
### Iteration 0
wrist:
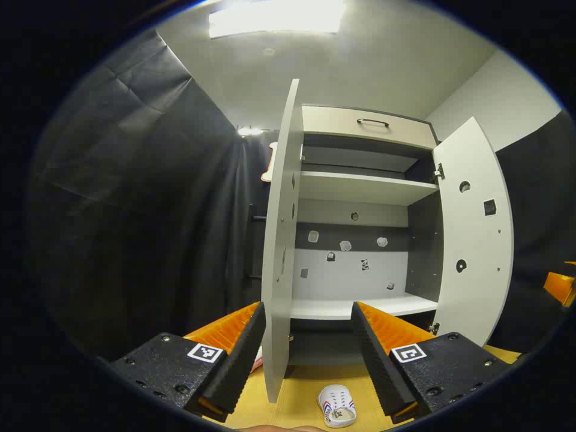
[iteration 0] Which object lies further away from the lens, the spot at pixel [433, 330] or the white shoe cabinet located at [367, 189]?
The white shoe cabinet located at [367, 189].

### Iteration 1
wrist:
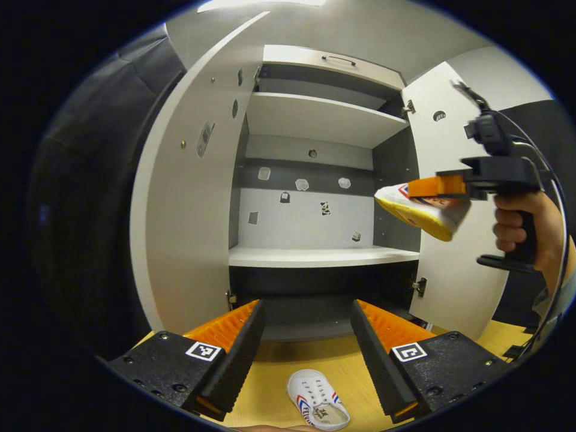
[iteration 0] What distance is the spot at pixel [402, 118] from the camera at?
Approximately 0.552 m.

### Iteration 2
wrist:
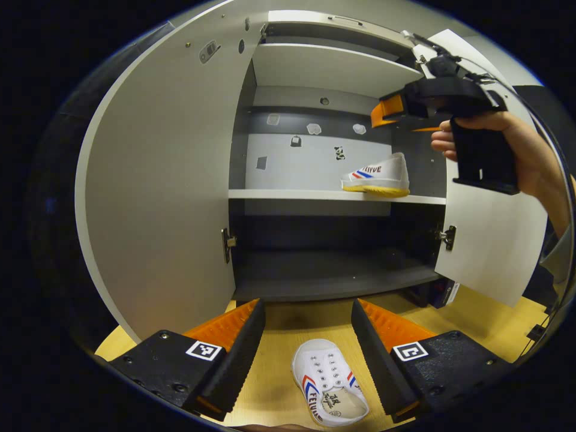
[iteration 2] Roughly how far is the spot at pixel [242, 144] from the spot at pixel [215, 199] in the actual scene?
Approximately 0.299 m.
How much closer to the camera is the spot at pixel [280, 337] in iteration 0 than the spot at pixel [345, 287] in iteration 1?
0.356 m.

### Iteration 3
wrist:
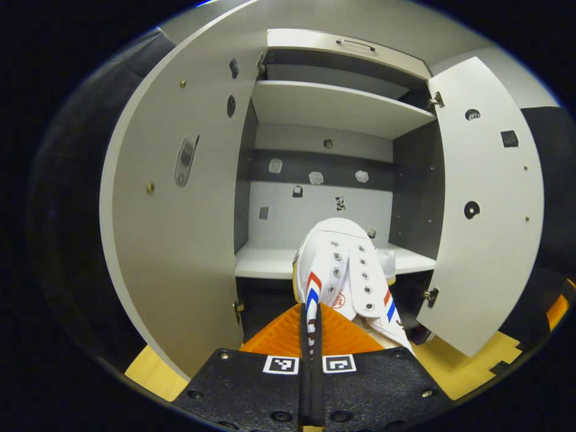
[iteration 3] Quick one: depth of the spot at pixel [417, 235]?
Approximately 0.450 m.
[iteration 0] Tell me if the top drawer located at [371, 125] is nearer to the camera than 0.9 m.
Yes.
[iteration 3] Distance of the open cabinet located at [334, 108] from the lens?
Approximately 0.449 m.
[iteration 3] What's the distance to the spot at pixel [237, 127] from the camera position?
Approximately 0.283 m.
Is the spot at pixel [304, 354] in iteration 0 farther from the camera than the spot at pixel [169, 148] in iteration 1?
Yes.
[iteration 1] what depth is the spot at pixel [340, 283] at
Approximately 0.620 m.
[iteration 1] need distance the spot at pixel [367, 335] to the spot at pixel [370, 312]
Approximately 0.028 m.
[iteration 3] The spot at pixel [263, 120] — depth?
Approximately 0.580 m.
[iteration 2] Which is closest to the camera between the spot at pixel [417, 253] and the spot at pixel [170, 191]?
The spot at pixel [170, 191].
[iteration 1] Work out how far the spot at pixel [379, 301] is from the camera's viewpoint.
Approximately 0.482 m.
